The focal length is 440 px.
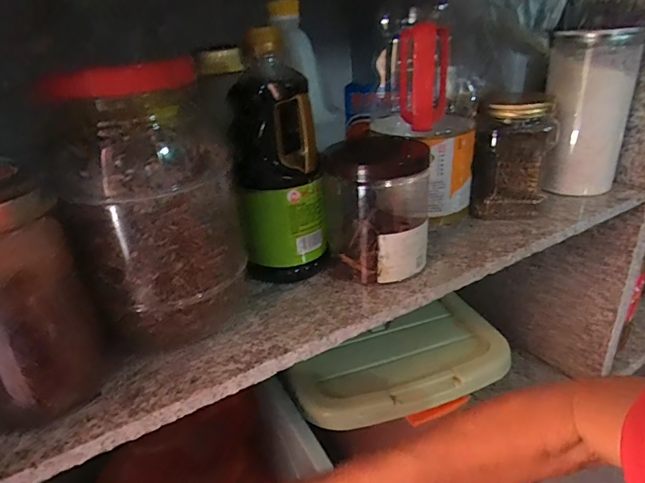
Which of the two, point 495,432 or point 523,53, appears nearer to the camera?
point 495,432

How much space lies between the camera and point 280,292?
1.377 feet

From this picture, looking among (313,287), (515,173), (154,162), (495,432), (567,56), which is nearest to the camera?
(154,162)

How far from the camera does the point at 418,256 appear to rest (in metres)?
0.42

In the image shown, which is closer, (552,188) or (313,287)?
(313,287)

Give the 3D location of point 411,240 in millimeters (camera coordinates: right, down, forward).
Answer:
(81, -1, 403)

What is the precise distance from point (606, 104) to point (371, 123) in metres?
0.29

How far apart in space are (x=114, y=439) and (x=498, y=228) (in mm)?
435

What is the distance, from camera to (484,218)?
53.5cm

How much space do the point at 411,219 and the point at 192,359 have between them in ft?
0.86

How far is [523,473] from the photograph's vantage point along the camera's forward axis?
1.058ft

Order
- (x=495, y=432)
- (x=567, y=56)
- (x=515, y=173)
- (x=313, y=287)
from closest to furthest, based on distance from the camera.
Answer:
(x=495, y=432) → (x=313, y=287) → (x=515, y=173) → (x=567, y=56)

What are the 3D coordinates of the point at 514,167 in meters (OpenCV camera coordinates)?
(0.221, -0.085, 0.512)

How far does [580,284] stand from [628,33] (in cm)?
37.3

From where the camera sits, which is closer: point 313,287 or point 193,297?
point 193,297

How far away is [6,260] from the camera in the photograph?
26.4cm

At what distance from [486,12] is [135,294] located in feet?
1.90

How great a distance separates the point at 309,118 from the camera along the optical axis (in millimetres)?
381

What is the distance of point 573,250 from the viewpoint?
28.06 inches

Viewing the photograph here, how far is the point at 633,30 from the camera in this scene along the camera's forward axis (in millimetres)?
520

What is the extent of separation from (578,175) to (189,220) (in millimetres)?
522

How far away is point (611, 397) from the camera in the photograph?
313 millimetres

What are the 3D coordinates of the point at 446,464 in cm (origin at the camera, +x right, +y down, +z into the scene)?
(9.0, 16.2, 32.2)
